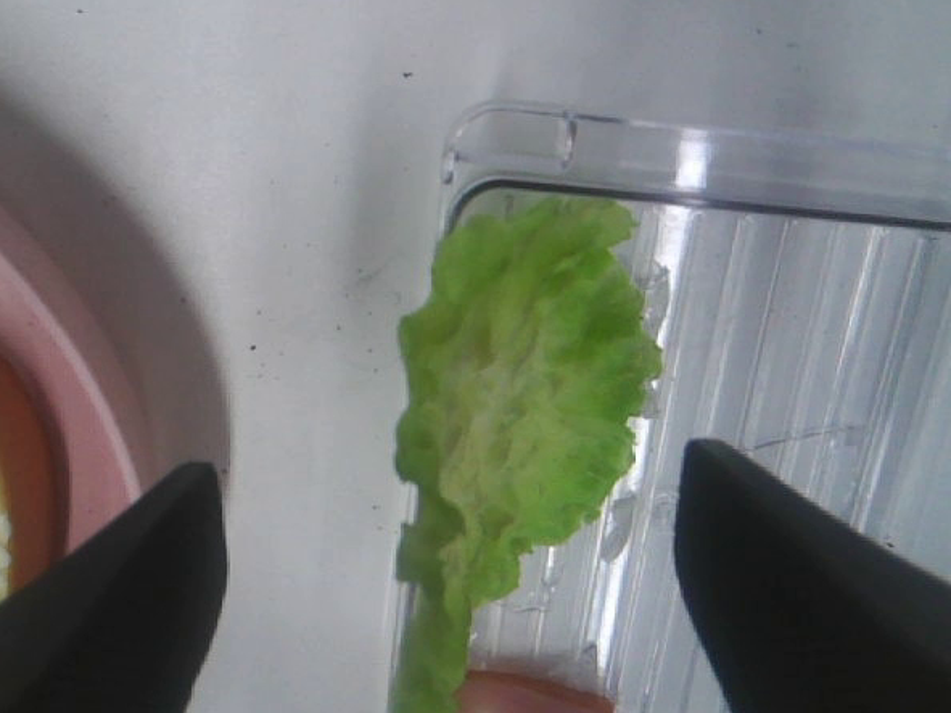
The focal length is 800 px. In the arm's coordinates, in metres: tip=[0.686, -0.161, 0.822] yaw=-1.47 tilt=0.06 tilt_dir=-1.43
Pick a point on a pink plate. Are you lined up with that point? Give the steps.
Pink plate: pixel (66, 350)
Spot straight below the gripper: (436, 507)
Error right in the image ≈ -0.068 m
Error up in the image ≈ 0.006 m
Image right, in the arm's axes = (cos(yaw), sin(yaw)) = (cos(-1.47), sin(-1.47)) = (0.101, -0.995)
Image up, in the arm's axes = (-sin(yaw), cos(yaw)) = (0.995, 0.101)
Move = error right × image right + error up × image up = -0.068 × (0.101, -0.995) + 0.006 × (0.995, 0.101) = (-0.001, 0.068) m
Target = tip + move = (0.686, -0.161) + (-0.001, 0.068) = (0.685, -0.093) m
Distance to move = √((-0.001)² + 0.068²) = 0.068 m
Lined up (within 0.02 m)? 0.068 ≥ 0.02, so no
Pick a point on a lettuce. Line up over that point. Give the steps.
Lettuce: pixel (530, 358)
Spot straight below the gripper: (436, 507)
Error right in the image ≈ 0.026 m
Error up in the image ≈ -0.004 m
Image right, in the arm's axes = (cos(yaw), sin(yaw)) = (cos(-1.47), sin(-1.47)) = (0.101, -0.995)
Image up, in the arm's axes = (-sin(yaw), cos(yaw)) = (0.995, 0.101)
Move = error right × image right + error up × image up = 0.026 × (0.101, -0.995) + (-0.004) × (0.995, 0.101) = (-0.001, -0.026) m
Target = tip + move = (0.686, -0.161) + (-0.001, -0.026) = (0.685, -0.187) m
Distance to move = √((-0.001)² + (-0.026)²) = 0.026 m
Lined up before the move (within 0.02 m)? 0.026 ≥ 0.02, so no
